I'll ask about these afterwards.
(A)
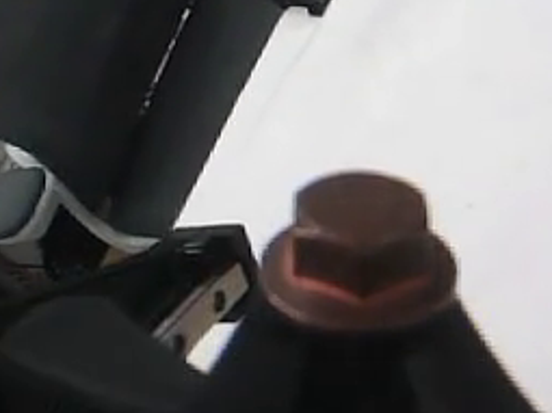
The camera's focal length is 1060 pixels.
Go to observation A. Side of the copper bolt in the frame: right.
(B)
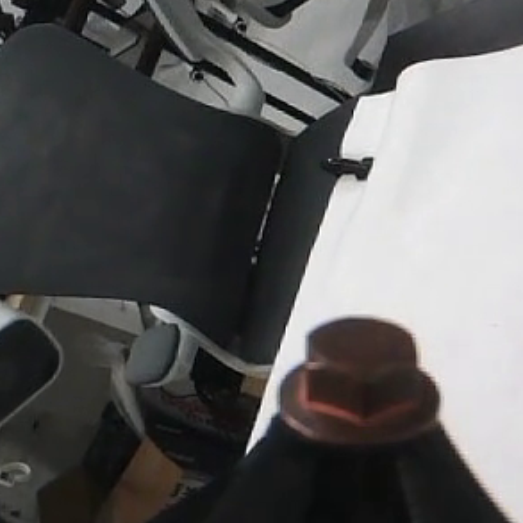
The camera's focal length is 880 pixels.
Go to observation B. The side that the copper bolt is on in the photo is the right.
